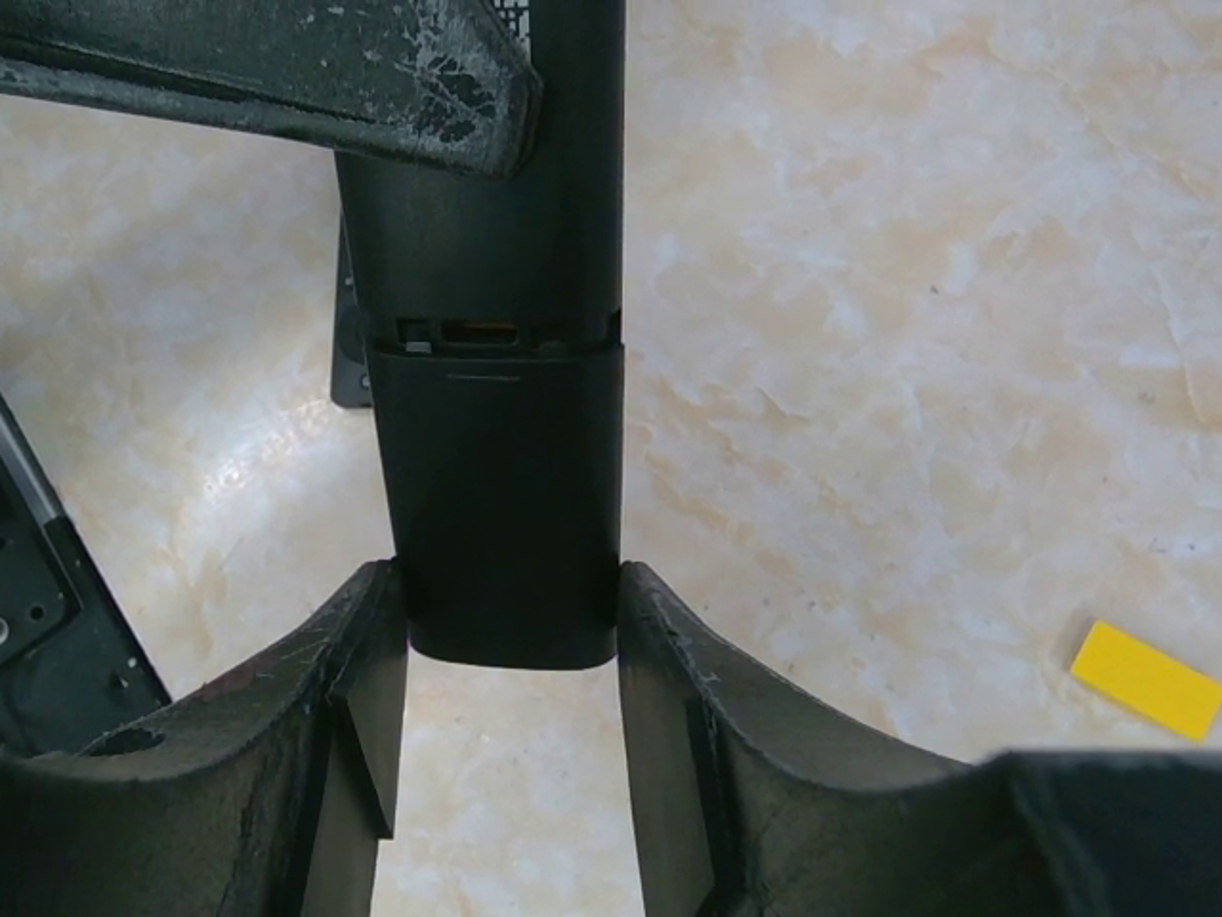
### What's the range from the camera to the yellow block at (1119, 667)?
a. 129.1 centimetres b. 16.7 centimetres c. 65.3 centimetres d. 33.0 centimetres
d.

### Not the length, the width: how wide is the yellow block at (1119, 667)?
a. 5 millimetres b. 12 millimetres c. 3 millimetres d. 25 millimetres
d.

